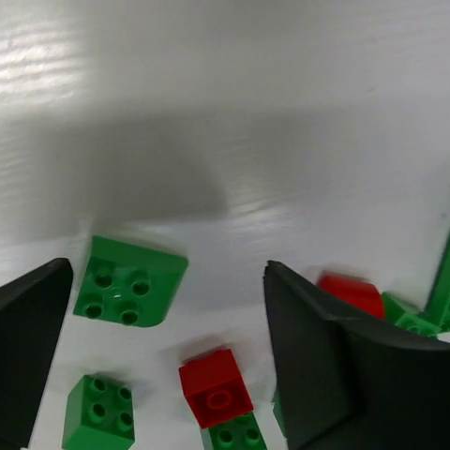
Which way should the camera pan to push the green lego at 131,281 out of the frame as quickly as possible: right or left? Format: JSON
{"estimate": "right"}
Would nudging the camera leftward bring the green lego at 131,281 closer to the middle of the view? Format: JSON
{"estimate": "yes"}
